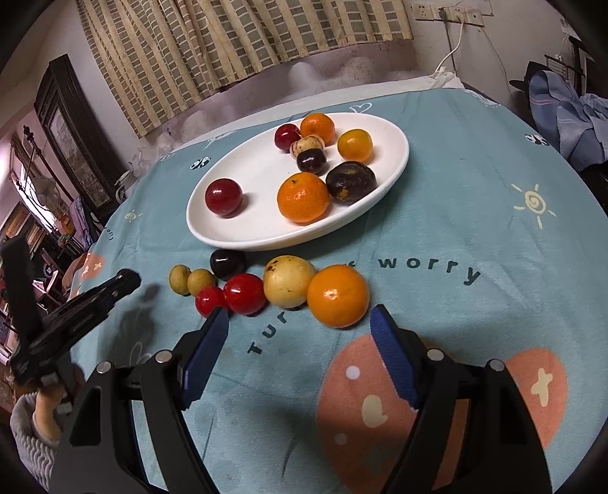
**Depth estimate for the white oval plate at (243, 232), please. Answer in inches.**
It's about 8.9in away.

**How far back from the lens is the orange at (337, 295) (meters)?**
Depth: 0.125m.

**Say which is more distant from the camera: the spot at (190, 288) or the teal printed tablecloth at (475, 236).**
The more distant is the spot at (190, 288).

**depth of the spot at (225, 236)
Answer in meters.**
The depth is 0.222m.

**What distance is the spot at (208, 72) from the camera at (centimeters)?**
It's roughly 66.7cm from the lens.

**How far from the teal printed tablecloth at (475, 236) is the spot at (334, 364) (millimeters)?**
Close to 130mm.

